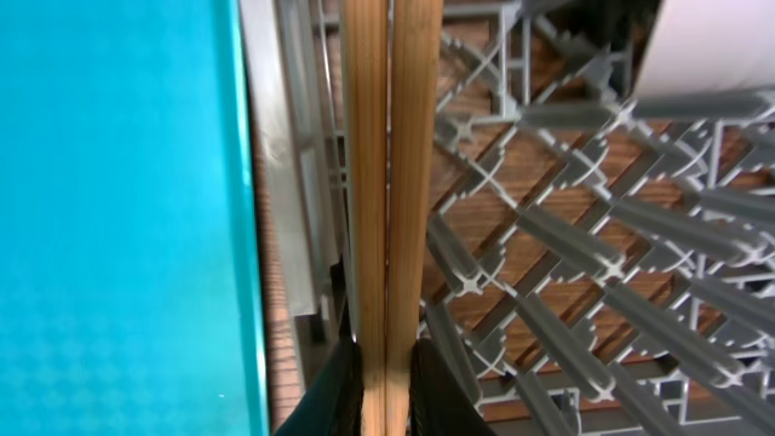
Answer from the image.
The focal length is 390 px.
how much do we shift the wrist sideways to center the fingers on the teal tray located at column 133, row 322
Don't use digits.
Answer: left by fifteen centimetres
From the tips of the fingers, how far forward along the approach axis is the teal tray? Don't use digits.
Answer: eleven centimetres
